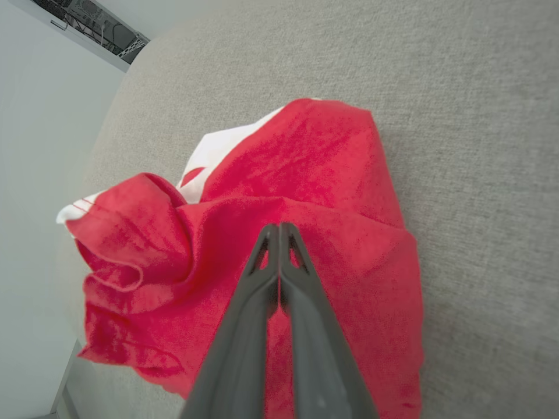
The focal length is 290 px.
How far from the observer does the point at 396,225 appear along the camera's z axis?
5.00 inches

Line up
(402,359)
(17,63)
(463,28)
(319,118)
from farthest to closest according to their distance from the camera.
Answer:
(17,63) → (463,28) → (319,118) → (402,359)

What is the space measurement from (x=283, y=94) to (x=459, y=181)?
13.6 centimetres

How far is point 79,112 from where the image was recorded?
32.38 inches

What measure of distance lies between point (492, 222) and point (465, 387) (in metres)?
0.066

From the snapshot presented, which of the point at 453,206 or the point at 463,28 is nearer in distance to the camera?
the point at 453,206

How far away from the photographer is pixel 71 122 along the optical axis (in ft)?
2.672

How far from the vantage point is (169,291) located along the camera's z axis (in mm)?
124

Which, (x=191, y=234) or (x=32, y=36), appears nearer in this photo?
(x=191, y=234)

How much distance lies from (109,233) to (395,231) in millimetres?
122

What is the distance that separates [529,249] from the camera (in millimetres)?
111

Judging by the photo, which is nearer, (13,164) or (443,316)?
(443,316)

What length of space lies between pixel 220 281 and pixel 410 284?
0.264 feet

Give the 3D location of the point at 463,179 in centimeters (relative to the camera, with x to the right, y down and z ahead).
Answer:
(8.2, -1.3, 13.1)

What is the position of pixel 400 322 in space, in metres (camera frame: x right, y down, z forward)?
(0.046, 0.043, 0.112)

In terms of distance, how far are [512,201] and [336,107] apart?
8.3 cm

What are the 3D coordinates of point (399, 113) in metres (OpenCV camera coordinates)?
(0.065, -0.052, 0.158)

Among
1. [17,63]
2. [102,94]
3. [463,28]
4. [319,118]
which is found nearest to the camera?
[319,118]

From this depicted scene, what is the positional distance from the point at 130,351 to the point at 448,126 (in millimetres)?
194

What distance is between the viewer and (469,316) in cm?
11.6

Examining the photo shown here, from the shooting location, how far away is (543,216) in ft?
0.367

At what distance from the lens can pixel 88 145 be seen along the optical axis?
0.855 m

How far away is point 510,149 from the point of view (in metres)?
0.124
